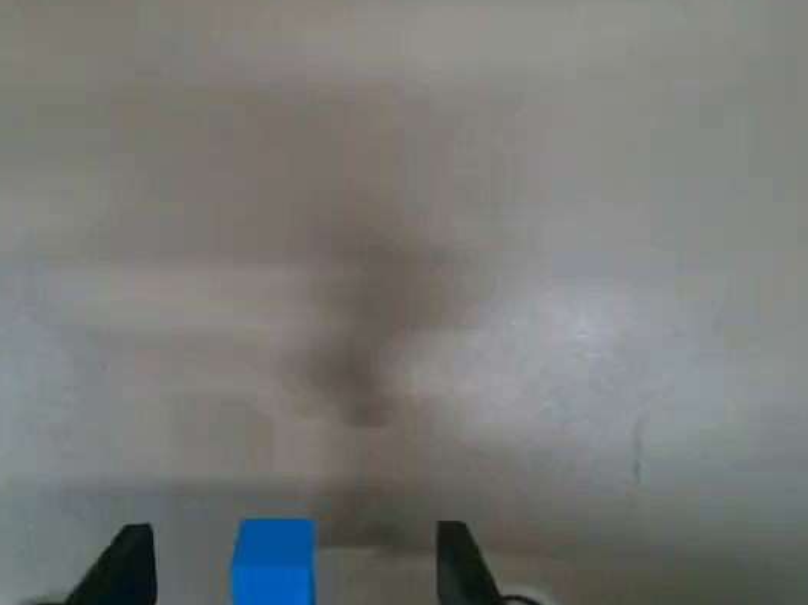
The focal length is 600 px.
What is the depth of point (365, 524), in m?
0.194
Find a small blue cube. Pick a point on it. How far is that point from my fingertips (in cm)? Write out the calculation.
Where the fingertips would meet: pixel (300, 535), depth ≈ 15.6 cm
Small blue cube: pixel (272, 570), depth ≈ 13.1 cm
Ahead = object depth − fingertip depth = 13.1 − 15.6 = -2.5 cm
Right of the fingertips ≈ -0.5 cm
Down from the fingertips ≈ -0.1 cm
Distance = √(ahead² + right² + down²) = √((-2.5)² + (-0.5)² + (-0.1)²) = 2.6 cm
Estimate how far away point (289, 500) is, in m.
0.192
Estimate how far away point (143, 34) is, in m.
0.147
